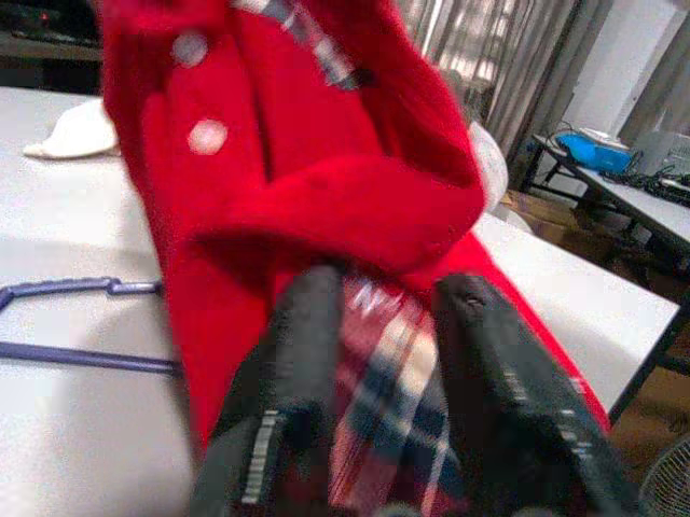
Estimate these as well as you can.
[request] Would you say pixel (x=354, y=209) is behind pixel (x=660, y=335), depth-wise, from the camera's view? True or false?
[reply] False
[request] Would you say pixel (x=178, y=100) is behind pixel (x=95, y=128), depth-wise, from the camera's view? True or false?
[reply] False
[request] Would you say pixel (x=106, y=367) is behind pixel (x=373, y=351), depth-wise, from the camera's view? True or false?
[reply] True
[request] Camera-to-pixel (x=115, y=452) range? [centimeters] No need to be exact. Just the number.
[reply] 17
